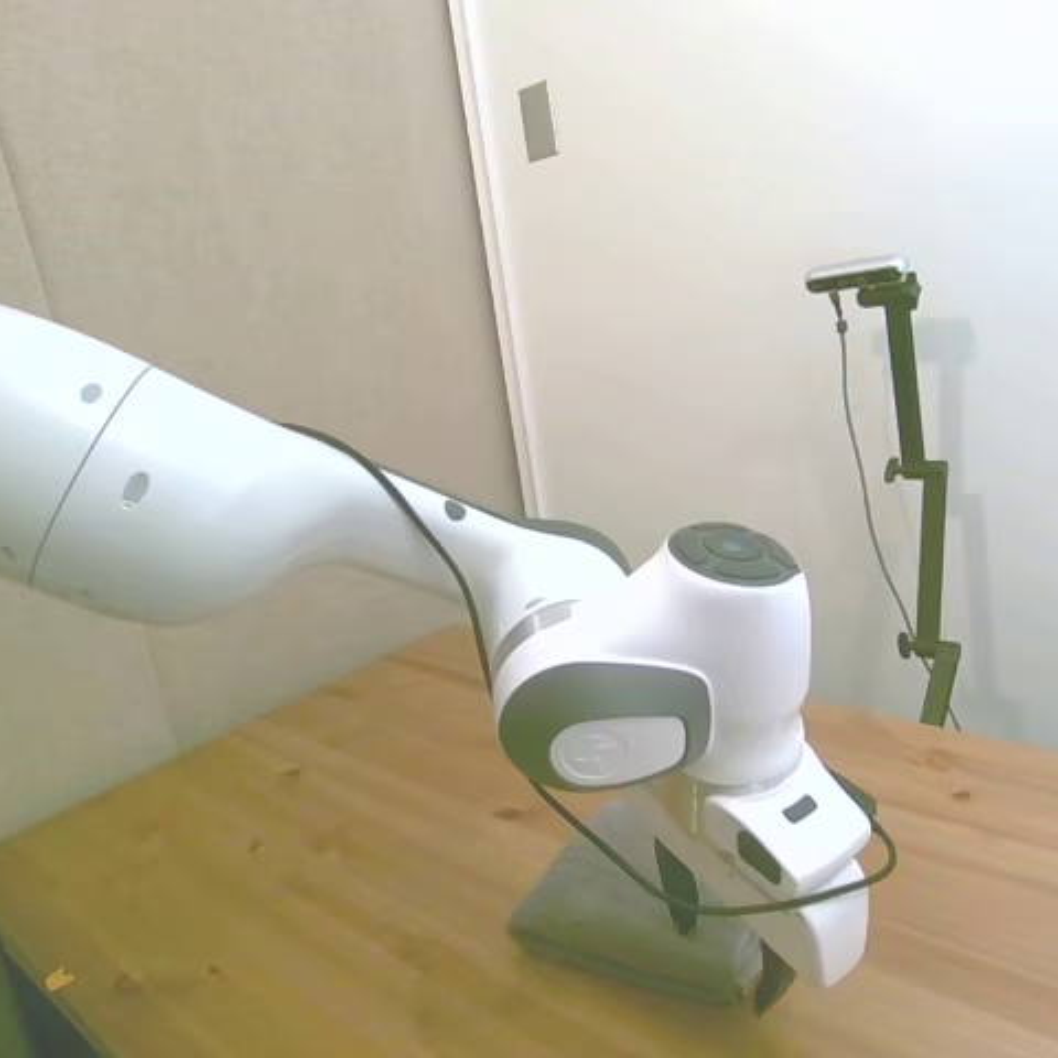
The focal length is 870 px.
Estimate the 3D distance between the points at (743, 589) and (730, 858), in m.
0.203
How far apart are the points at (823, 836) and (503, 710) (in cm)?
18.9
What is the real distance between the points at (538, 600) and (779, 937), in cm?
25.0
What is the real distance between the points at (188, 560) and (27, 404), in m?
0.082
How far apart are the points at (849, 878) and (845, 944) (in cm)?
3.7
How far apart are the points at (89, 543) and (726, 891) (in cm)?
41.8
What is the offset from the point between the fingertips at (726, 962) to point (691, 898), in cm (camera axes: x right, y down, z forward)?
-2.3, -3.8, 1.8
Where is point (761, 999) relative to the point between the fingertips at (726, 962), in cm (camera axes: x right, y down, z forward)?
1.5, 0.1, -4.8
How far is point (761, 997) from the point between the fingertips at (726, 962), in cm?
5.1
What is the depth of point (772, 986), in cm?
55.5
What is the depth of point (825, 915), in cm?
46.8
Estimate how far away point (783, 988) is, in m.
0.567
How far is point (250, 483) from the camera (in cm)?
36.5
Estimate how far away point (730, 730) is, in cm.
46.2
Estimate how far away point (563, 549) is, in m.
0.519
